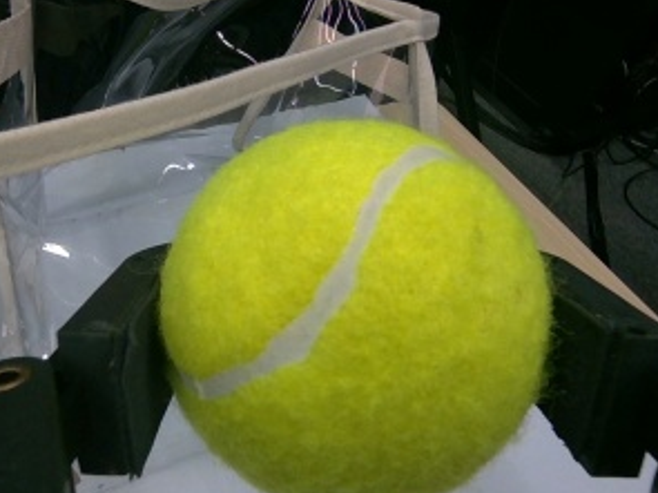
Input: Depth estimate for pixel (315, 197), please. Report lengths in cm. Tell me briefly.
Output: The estimated depth of pixel (315, 197) from the camera is 6.5 cm.
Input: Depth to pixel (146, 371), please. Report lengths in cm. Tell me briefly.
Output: The estimated depth of pixel (146, 371) from the camera is 7.3 cm.
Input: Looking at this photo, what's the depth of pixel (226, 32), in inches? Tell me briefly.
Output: The distance from the camera to pixel (226, 32) is 12.6 in.
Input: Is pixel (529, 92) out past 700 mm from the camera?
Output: yep
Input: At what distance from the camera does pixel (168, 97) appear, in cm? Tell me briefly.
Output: The z-distance from the camera to pixel (168, 97) is 13.2 cm.
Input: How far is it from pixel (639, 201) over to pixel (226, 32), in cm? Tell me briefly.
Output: Measured in 3D, the distance from pixel (639, 201) to pixel (226, 32) is 150.6 cm.
